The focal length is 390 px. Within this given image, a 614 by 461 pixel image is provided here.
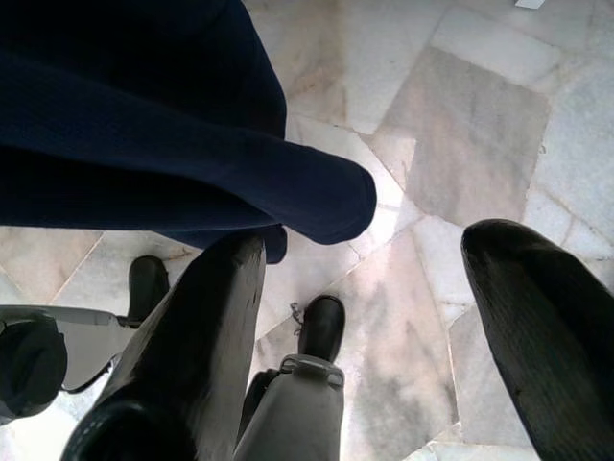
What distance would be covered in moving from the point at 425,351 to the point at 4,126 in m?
0.66

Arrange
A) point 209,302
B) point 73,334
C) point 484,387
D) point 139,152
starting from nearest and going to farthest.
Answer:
point 209,302
point 139,152
point 73,334
point 484,387

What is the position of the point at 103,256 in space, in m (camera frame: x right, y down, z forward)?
(-0.362, 0.054, 0.684)

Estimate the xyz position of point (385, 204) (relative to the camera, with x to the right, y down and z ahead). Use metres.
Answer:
(0.130, -0.037, 0.657)

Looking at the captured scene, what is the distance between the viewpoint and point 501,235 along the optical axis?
87mm

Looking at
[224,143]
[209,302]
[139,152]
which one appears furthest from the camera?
[224,143]

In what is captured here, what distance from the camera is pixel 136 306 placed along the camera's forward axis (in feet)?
2.05

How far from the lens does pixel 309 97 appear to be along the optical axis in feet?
2.20

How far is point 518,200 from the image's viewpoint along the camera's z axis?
64.8 cm

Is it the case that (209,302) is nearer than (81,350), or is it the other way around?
(209,302)

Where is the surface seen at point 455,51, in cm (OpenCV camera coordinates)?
(24.7, -29.4, 65.2)

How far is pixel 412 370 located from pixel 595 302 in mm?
642

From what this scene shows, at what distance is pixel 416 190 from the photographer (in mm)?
655

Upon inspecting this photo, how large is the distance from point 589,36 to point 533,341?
784 mm

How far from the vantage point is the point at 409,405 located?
64.9 centimetres

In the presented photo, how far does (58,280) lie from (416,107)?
0.70 meters

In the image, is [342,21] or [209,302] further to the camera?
[342,21]

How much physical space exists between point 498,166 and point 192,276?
0.68m

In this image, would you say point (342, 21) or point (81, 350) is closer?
point (81, 350)

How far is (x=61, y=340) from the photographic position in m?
0.38

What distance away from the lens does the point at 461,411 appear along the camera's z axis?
643 mm

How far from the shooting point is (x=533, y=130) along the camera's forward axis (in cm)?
64.6

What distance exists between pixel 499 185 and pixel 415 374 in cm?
34.3
